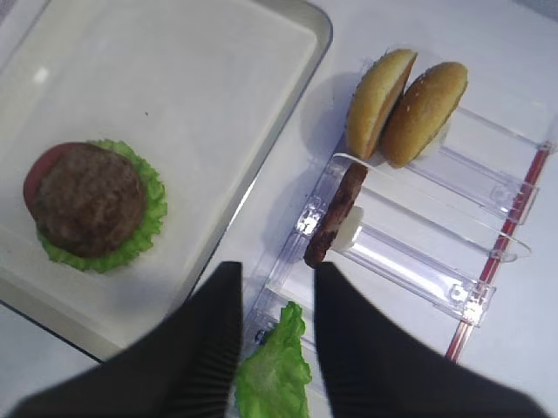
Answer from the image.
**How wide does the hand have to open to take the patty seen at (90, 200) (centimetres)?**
It measures about 8.5 centimetres.

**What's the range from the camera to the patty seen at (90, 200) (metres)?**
About 0.356 metres.

